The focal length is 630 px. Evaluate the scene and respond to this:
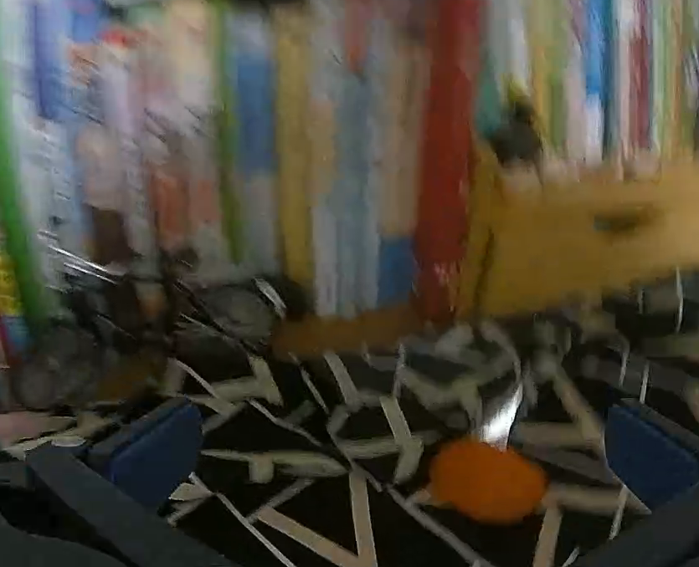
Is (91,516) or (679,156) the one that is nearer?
(91,516)

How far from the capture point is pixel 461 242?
38.9 cm

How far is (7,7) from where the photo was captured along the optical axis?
0.790 ft

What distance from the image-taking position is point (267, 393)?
35.3 cm

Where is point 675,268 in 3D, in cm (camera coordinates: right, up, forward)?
(24.9, 1.0, 43.6)

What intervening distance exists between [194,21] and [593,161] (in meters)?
0.293

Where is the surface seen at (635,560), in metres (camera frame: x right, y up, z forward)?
(0.032, -0.032, 0.061)

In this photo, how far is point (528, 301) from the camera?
41.3 centimetres

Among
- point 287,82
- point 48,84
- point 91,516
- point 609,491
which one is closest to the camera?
point 91,516

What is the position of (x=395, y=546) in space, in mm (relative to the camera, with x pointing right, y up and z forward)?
(20, -125, 280)

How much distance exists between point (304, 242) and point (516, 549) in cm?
22.4

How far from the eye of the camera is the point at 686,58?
0.420 metres

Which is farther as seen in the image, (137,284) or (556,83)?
(556,83)

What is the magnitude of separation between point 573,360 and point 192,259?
0.792 ft

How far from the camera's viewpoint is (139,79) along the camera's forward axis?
295mm

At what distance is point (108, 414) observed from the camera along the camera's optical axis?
0.322 meters

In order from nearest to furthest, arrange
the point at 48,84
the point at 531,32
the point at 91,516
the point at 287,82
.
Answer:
1. the point at 91,516
2. the point at 48,84
3. the point at 287,82
4. the point at 531,32

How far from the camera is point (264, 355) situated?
37.3cm

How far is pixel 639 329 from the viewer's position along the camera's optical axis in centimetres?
40.0

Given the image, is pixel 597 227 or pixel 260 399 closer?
pixel 260 399

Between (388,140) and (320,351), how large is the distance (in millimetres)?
142

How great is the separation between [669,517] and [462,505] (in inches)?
9.61

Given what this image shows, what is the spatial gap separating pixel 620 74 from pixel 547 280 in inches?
6.49
